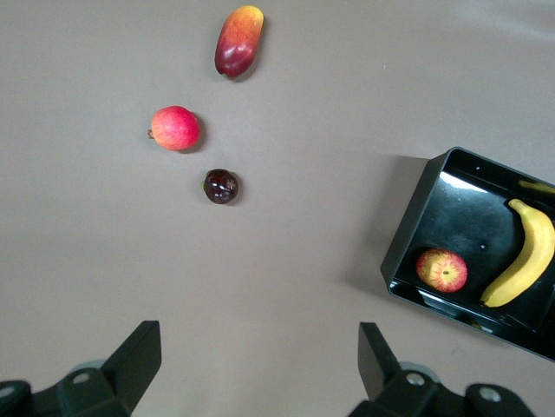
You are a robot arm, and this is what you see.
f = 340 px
Which way to the small dark fruit at (220,186) from the tool tip, left or right? -> Left
Is the small dark fruit at (220,186) higher or lower than the gripper's aim point in the wrist camera, and by what distance? No need to be exact. -> 7 cm up
Looking down the gripper's axis, how far ahead of the tips is the small dark fruit at (220,186)? No need to be exact. -> 41 cm
